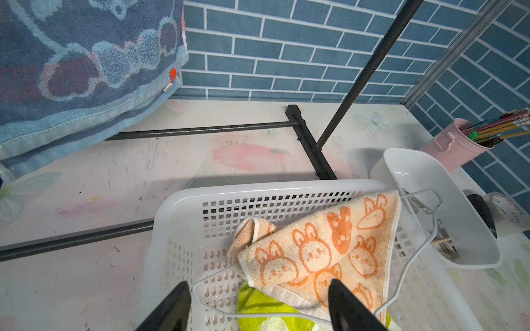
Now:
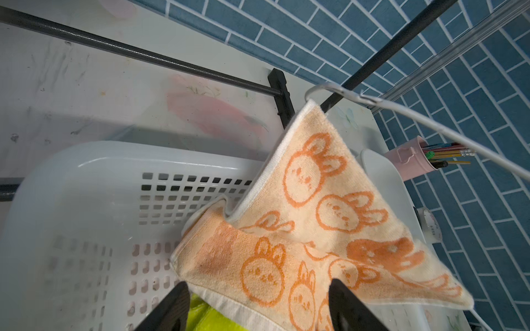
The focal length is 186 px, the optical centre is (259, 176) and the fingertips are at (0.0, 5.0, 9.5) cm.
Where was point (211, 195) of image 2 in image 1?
[244, 211]
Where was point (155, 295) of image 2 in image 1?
[220, 284]
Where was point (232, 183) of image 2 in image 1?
[256, 201]
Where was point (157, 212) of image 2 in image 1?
[214, 228]
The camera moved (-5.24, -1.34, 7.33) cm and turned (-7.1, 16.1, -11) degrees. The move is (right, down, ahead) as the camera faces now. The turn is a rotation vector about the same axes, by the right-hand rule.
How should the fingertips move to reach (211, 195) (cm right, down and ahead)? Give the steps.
Match in image 1: (244, 211)
Lens distortion: small
Without the rotation = (244, 211) rotated by (7.1, -16.1, 11) degrees = (185, 180)
Parallax in x = 185 - 211 = -26 px
Pixels from centre = 185 - 259 = -74 px
Depth = (focal length * move right - pixels from centre * move ahead) / parallax = (186 * (-5.24) - (-74) * 7.33) / (-26) = (-974.64 - (-542.42)) / (-26) = -432.22 / (-26) = 16.6 cm
Right of the camera ~ -4.3 cm
Down from the camera ~ 1.5 cm
Offset = (right, down, depth) - fingertips = (-4.3, 1.5, 16.6) - (0.0, 5.0, 9.5) = (-4.3, -3.5, 7.1) cm
Would closing now pinch that exact spot? no
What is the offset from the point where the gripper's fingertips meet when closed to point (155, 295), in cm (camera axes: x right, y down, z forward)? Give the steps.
Match in image 1: (220, 284)
Lens distortion: small
Without the rotation = (220, 284) rotated by (7.1, -16.1, 11) degrees = (145, 251)
Parallax in y = 251 - 295 = -44 px
Pixels from centre = 251 - 176 = 75 px
Depth = (focal length * move down - pixels from centre * move ahead) / parallax = (186 * (-1.34) - 75 * 7.33) / (-44) = (-249.24 - 549.75) / (-44) = -798.99 / (-44) = 18.2 cm
Right of the camera ~ -10.1 cm
Down from the camera ~ 10.8 cm
Offset = (right, down, depth) - fingertips = (-10.1, 10.8, 18.2) - (0.0, 5.0, 9.5) = (-10.1, 5.8, 8.7) cm
Would closing now pinch that exact spot? no
